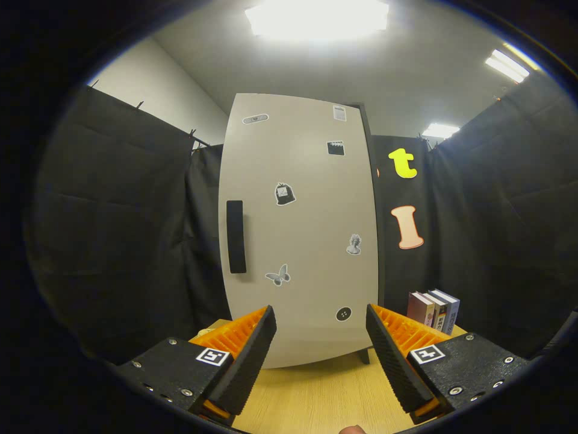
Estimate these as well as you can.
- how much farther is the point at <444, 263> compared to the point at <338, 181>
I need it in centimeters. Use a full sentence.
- Behind the point at <338, 181>, at a greater camera distance, sits the point at <444, 263>, by 43 cm.
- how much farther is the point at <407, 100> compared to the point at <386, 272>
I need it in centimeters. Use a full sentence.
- Behind the point at <386, 272>, at a greater camera distance, sits the point at <407, 100>, by 70 cm.
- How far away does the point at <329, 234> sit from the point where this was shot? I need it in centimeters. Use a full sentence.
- The distance from the camera to the point at <329, 234> is 34 cm.
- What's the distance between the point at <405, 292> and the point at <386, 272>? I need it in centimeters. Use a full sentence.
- Measured point to point, the point at <405, 292> and the point at <386, 272> are 18 cm apart.
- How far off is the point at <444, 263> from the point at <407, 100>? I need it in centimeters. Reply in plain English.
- Straight-line distance, the point at <407, 100> to the point at <444, 263>: 216 cm.
